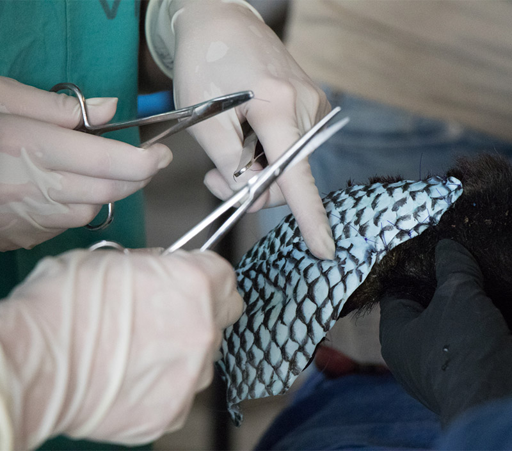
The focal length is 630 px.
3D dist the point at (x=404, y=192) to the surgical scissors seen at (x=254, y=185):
10.0 cm
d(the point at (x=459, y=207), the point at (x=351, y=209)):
6.7 cm
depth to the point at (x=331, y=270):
39.4 cm
